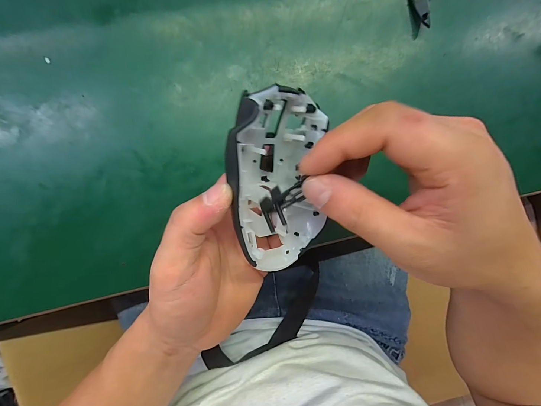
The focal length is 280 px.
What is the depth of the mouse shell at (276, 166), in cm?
18.0
